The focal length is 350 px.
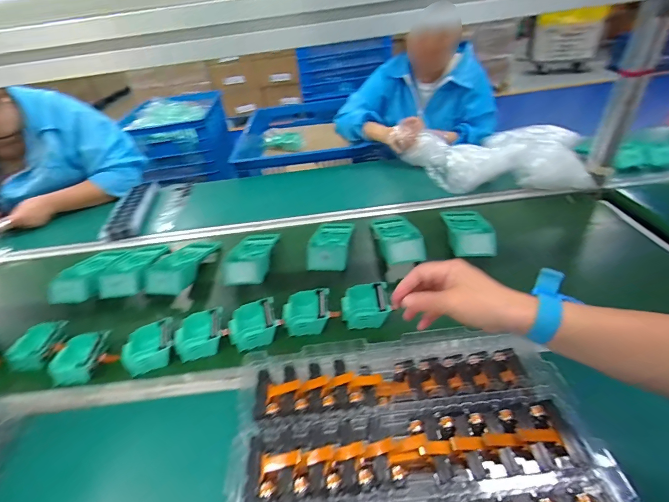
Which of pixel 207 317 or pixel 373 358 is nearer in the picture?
pixel 373 358

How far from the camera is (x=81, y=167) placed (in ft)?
3.694

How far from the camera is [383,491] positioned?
1.108 ft

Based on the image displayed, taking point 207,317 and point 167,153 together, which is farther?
point 167,153

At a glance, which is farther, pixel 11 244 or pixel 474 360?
pixel 11 244

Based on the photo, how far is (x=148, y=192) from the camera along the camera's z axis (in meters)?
1.143

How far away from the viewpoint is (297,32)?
5.443ft

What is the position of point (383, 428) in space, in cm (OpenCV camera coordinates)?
(5.5, 20.0, 39.2)

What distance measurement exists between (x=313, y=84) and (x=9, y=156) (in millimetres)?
1357

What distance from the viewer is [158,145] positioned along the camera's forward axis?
6.016ft

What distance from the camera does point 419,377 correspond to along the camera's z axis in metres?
0.457

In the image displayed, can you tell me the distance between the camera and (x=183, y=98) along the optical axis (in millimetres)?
2307

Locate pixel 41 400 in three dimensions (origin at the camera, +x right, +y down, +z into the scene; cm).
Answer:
(-45.8, 23.4, 54.3)

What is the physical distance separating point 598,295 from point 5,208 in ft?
5.529

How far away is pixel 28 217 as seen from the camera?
102.2cm

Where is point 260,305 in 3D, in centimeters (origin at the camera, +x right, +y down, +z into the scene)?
(-13.3, 9.8, 62.8)

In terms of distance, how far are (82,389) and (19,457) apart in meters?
0.108

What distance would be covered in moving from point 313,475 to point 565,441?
263 mm

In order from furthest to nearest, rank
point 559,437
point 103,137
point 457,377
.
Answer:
point 103,137, point 457,377, point 559,437

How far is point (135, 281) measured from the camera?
28.35 inches

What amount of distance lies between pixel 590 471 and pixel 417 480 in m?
0.166

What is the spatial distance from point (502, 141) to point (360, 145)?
0.460 meters

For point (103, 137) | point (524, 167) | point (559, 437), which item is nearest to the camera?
point (559, 437)
